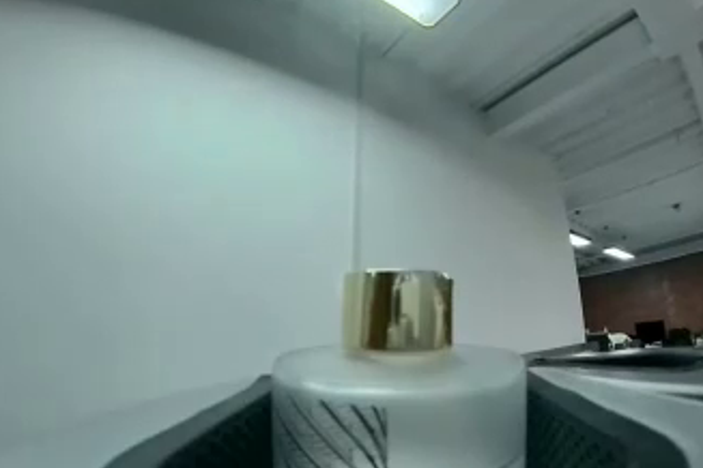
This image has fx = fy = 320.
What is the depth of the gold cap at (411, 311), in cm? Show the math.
True span ≈ 2.7 cm
Opposite edges: (345, 311), (450, 311)
Apparent span = 450 - 345 = 105 px
Depth = focal length × true span / apparent span = 320 × 2.7 / 105 = 8.2 cm
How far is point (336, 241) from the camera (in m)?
1.174
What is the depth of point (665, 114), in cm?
209.6
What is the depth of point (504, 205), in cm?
198.7
